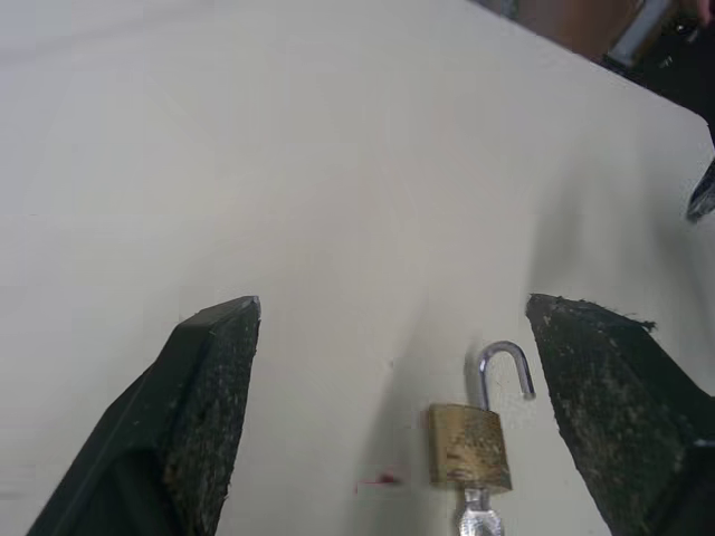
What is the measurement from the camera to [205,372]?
0.226ft

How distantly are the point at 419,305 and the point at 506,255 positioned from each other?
6.2 cm

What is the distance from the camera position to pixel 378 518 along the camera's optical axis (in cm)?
11.4

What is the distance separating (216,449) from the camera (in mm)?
72

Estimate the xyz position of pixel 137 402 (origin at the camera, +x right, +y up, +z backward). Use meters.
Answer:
(-0.031, -0.019, -0.062)

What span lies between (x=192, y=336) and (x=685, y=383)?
77mm

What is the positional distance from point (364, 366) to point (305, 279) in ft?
0.12

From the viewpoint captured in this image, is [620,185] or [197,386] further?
[620,185]

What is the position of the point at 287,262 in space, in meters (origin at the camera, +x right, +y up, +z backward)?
(-0.024, 0.003, -0.155)

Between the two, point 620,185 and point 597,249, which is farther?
point 620,185

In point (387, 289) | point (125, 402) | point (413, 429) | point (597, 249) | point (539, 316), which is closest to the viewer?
point (125, 402)

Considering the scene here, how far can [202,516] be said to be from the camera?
0.217 ft

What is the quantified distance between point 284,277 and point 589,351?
100mm

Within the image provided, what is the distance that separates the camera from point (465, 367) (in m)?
0.15

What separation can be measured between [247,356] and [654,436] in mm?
71

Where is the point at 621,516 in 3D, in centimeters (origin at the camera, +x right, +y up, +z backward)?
(4.1, -3.8, -6.7)

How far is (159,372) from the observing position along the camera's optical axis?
0.07m

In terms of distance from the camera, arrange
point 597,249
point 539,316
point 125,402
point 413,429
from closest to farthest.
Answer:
1. point 125,402
2. point 539,316
3. point 413,429
4. point 597,249

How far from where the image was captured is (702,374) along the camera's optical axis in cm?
19.3

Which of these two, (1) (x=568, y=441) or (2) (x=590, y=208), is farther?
(2) (x=590, y=208)

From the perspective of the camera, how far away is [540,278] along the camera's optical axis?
0.651ft

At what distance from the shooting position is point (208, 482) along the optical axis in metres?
0.07
